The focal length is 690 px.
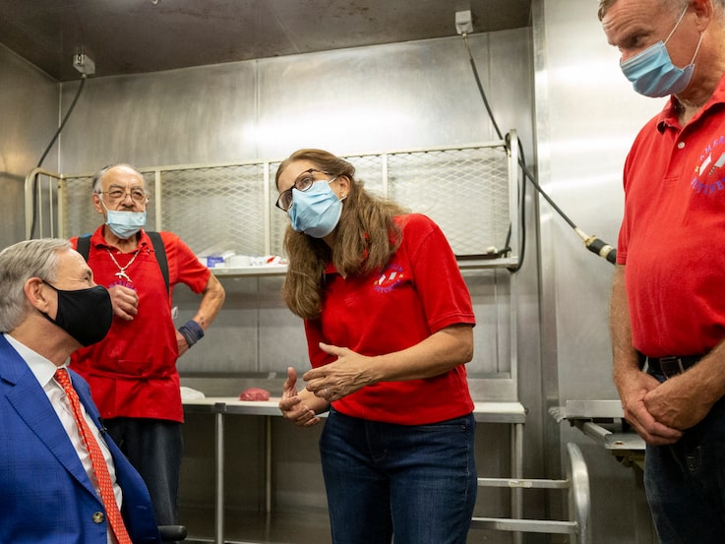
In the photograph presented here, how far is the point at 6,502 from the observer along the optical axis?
1287mm

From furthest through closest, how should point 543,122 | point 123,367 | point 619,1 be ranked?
point 543,122, point 123,367, point 619,1

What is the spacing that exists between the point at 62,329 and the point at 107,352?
0.86 meters

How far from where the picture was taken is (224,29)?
3581mm

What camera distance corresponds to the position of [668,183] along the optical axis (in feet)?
4.10

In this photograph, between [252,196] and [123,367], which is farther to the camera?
[252,196]

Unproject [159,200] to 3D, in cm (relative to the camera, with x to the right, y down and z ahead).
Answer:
(-111, -39, 373)

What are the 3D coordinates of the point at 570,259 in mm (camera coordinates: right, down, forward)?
(945, -58, 3154)

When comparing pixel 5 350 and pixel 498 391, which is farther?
pixel 498 391

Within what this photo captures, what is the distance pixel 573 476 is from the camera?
1.93 meters

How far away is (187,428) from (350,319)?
2684mm

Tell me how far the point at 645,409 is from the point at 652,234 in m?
0.31

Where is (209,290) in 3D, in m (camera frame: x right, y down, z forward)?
(-0.65, 0.08, 2.90)

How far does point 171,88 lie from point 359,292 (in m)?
3.01

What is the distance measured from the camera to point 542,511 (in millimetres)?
3430

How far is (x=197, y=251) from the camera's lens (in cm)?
388

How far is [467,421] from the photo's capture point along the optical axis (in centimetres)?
147

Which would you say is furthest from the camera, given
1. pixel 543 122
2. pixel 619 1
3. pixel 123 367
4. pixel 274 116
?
pixel 274 116

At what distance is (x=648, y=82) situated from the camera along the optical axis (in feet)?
4.13

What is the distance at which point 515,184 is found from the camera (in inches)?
129

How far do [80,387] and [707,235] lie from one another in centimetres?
138

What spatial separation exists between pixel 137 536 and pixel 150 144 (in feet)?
9.75

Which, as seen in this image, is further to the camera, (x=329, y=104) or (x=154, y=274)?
(x=329, y=104)
